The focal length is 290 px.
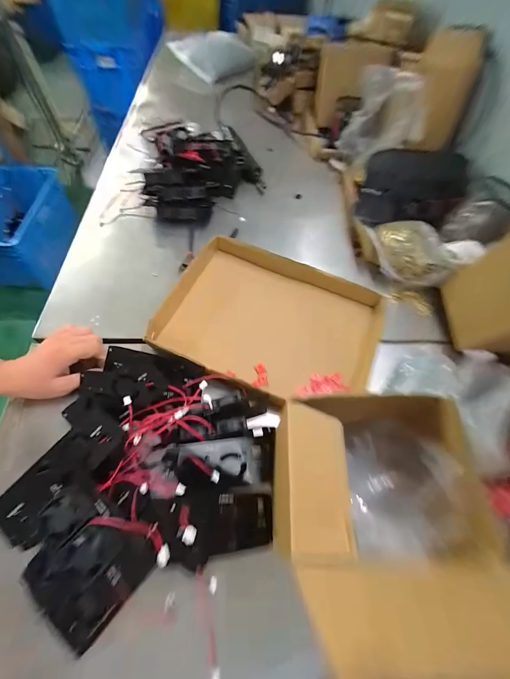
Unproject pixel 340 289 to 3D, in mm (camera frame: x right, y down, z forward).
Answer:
(144, -85, 489)

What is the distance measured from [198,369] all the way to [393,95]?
63.5 centimetres

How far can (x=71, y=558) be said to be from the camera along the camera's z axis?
10.45 inches

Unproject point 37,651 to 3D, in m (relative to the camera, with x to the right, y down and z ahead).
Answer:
(-0.332, 0.477, 0.441)

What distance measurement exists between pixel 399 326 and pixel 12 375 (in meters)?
0.634

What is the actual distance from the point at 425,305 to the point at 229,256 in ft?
1.155

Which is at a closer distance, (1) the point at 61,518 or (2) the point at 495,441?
(1) the point at 61,518

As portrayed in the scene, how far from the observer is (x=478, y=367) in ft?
1.188

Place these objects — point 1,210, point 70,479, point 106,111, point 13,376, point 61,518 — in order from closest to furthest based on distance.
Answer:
point 61,518
point 70,479
point 13,376
point 1,210
point 106,111

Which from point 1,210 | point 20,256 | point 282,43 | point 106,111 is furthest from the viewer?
point 106,111

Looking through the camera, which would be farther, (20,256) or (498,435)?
(20,256)

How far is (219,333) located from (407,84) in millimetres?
573

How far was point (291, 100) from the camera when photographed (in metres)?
0.853

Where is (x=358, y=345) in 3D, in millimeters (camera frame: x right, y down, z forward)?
(181, 11, 505)

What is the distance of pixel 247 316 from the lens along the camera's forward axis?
1.641 feet

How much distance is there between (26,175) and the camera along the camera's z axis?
5.251 feet

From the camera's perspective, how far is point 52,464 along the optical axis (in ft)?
1.042

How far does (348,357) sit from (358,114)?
1.723ft

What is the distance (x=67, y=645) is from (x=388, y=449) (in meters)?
0.369

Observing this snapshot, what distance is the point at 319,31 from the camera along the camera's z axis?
87.9 cm

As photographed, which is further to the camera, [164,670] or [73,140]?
[73,140]

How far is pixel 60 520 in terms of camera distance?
27.9 centimetres

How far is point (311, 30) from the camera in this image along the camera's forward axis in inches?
34.15
